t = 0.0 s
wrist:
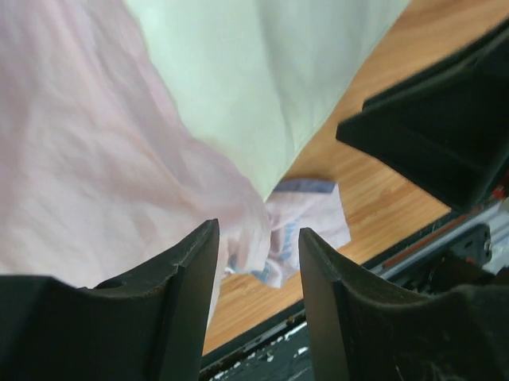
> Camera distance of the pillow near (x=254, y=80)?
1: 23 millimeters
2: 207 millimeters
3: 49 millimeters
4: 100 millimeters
2
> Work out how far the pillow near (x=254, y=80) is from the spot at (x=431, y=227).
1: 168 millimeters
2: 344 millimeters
2
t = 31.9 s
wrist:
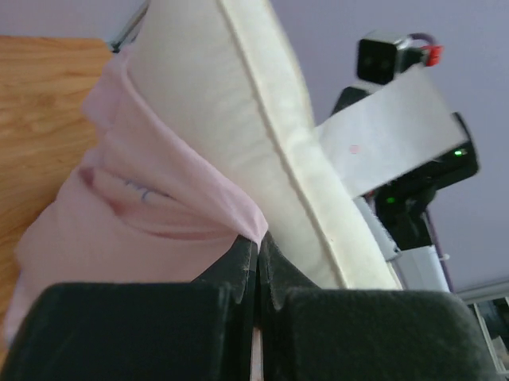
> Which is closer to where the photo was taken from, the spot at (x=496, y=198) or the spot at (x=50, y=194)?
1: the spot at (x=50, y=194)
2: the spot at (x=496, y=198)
1
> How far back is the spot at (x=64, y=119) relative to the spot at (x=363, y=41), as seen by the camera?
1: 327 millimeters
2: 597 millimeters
1
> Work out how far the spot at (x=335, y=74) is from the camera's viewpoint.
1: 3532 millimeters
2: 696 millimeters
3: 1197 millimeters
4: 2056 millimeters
2
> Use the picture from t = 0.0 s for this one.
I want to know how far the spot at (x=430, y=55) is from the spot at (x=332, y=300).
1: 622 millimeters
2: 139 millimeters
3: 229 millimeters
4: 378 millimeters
4
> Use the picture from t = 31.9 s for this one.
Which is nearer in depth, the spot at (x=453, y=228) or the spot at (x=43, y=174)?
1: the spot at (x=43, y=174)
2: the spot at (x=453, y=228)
1
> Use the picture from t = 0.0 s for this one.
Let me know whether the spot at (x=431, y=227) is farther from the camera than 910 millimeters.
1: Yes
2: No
2
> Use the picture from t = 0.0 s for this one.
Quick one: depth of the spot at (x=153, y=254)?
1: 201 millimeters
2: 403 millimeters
1
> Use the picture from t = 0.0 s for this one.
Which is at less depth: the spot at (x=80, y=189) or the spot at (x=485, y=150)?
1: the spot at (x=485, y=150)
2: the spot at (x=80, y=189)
1
